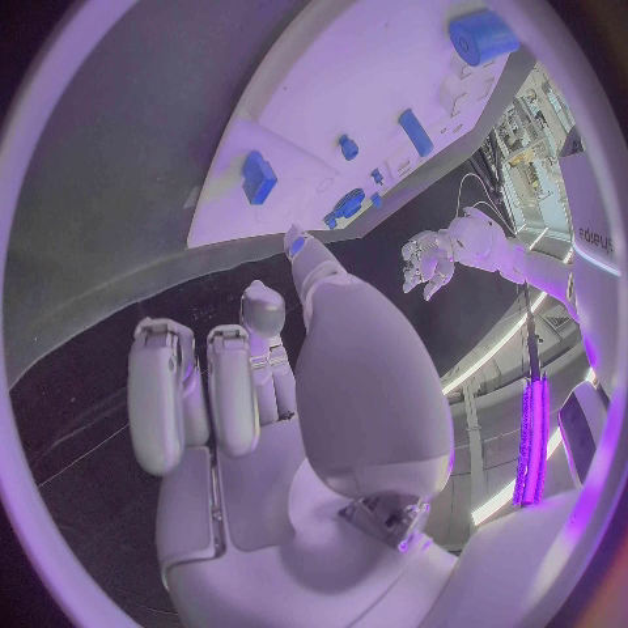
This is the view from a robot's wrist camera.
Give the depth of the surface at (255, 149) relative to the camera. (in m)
0.098 meters.
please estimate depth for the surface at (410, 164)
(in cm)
Depth: 23.8 centimeters.
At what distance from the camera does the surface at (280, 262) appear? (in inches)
About 36.8 inches from the camera.
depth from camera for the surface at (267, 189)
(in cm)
10.6 centimeters from the camera.
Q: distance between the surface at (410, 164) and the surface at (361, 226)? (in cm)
Around 34.8 centimeters.
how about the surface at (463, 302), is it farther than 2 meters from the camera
no
